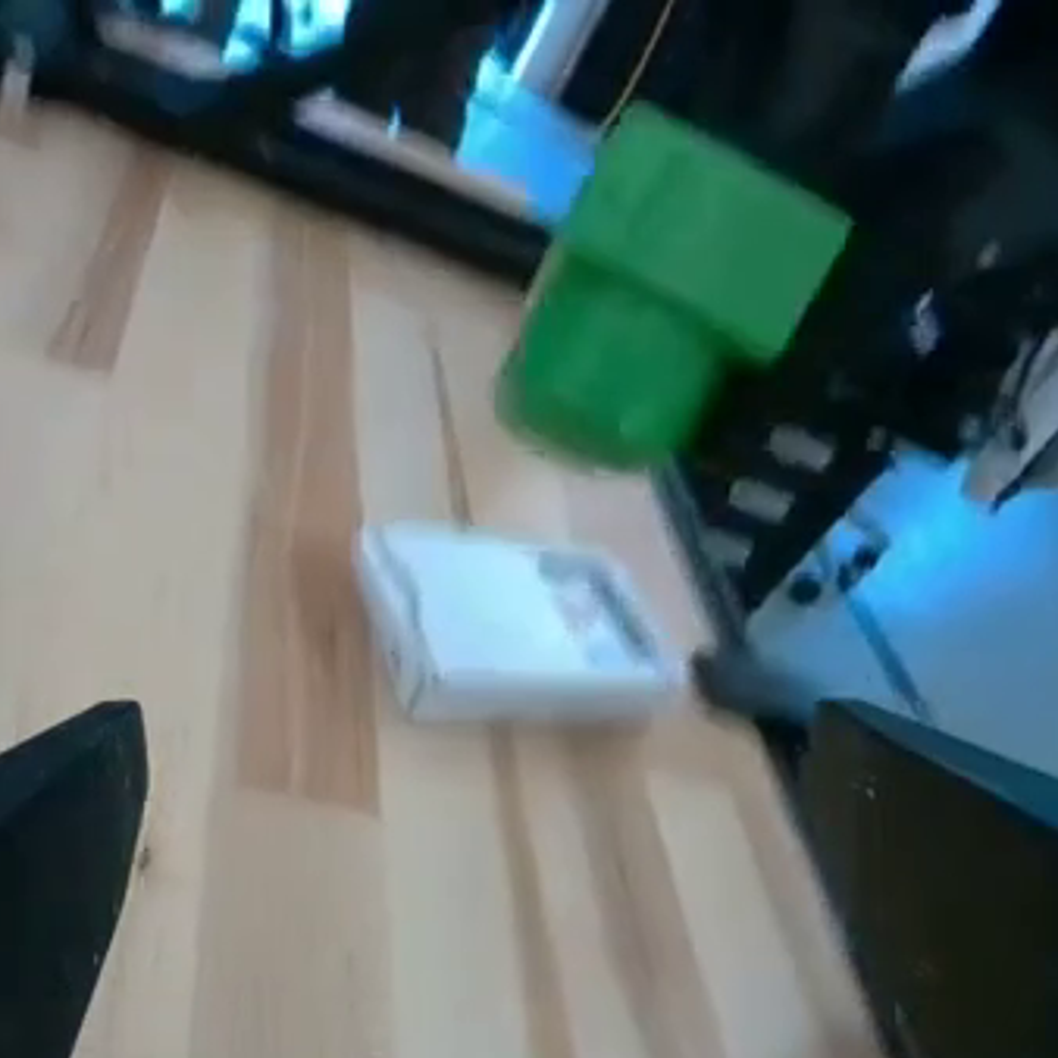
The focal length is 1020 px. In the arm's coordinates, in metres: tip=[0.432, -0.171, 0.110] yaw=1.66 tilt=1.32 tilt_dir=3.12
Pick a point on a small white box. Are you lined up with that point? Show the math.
Small white box: at (514, 636)
Where the gripper would land, going straight down: below the picture
Error right in the picture ≈ 0.063 m
Error up in the picture ≈ 0.149 m
Picture right, in the arm's axes = (cos(yaw), sin(yaw)) = (cos(1.66), sin(1.66)) = (-0.089, 0.996)
Picture up, in the arm's axes = (-sin(yaw), cos(yaw)) = (-0.996, -0.089)
Move = error right × picture right + error up × picture up = 0.063 × (-0.089, 0.996) + 0.149 × (-0.996, -0.089) = (-0.154, 0.049) m
Target = tip + move = (0.432, -0.171) + (-0.154, 0.049) = (0.278, -0.122) m
Length of the move = √((-0.154)² + 0.049²) = 0.162 m
Lined up (within 0.02 m)? 0.162 ≥ 0.02, so no
